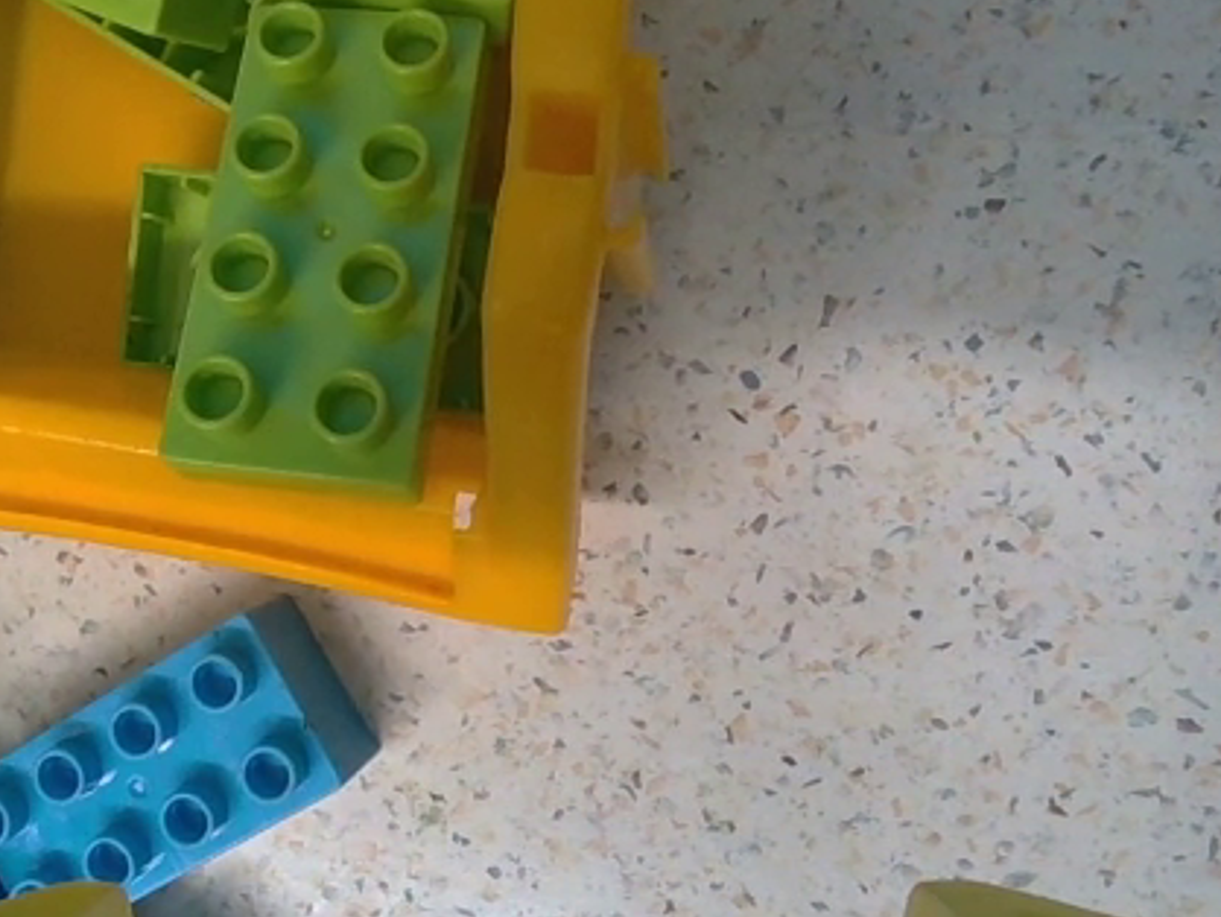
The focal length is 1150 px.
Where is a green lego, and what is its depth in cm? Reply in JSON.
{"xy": [308, 357], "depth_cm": 13.7}
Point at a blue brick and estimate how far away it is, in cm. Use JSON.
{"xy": [238, 734], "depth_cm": 18.0}
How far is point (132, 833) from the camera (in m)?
0.185
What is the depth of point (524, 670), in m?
0.189
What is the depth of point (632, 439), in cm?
18.2
